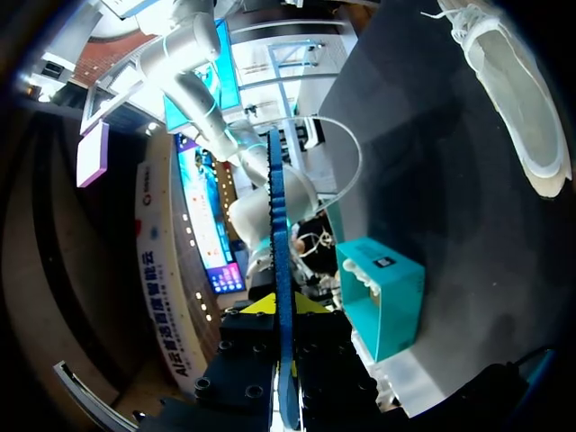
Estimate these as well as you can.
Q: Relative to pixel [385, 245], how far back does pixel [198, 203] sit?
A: 18.0 feet
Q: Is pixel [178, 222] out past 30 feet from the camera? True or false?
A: false
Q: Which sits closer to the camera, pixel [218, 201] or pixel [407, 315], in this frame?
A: pixel [407, 315]
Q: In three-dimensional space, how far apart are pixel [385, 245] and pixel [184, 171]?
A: 22.0 feet
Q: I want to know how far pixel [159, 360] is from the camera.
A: 12.1 feet
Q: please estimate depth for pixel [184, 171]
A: 19.0 feet
